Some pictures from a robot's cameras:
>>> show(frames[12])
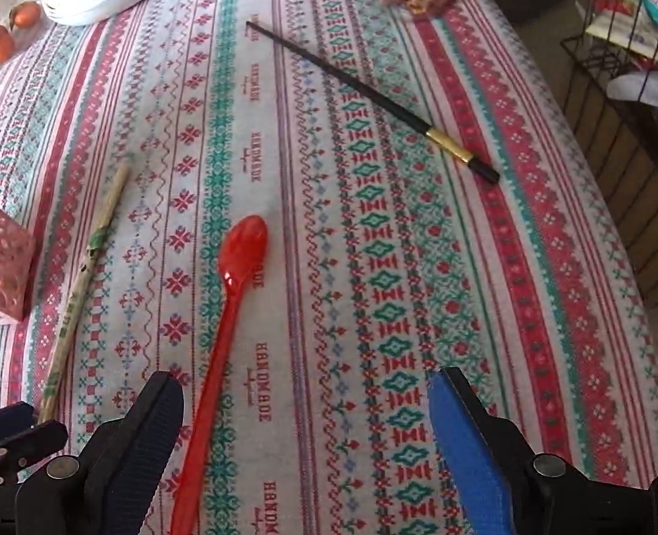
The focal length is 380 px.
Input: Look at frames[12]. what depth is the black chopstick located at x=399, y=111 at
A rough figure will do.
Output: 27 cm
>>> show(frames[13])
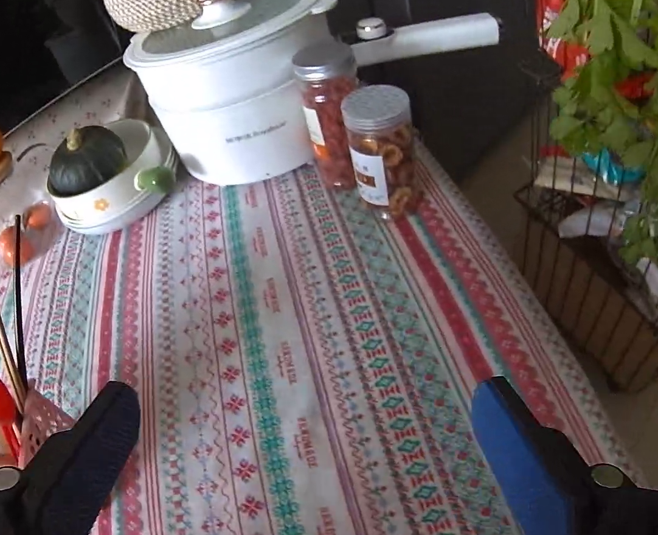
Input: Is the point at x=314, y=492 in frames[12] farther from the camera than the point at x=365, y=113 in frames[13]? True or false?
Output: false
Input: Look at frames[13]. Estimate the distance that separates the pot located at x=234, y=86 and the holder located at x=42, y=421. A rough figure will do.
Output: 34 cm
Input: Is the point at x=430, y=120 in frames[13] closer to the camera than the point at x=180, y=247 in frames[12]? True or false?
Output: false
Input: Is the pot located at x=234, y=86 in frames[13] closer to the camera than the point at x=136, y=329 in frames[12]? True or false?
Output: false
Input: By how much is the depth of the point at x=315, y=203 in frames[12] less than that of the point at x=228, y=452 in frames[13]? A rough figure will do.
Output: 5 cm
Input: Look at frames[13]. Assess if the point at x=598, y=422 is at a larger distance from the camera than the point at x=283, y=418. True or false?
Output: false
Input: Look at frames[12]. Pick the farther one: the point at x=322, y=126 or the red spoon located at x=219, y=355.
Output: the point at x=322, y=126
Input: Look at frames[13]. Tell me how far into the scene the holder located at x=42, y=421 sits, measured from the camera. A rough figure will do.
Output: 26 cm
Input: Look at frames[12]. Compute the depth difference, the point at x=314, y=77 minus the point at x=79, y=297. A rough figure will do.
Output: 5 cm
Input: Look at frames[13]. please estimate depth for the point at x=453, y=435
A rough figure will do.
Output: 29 cm
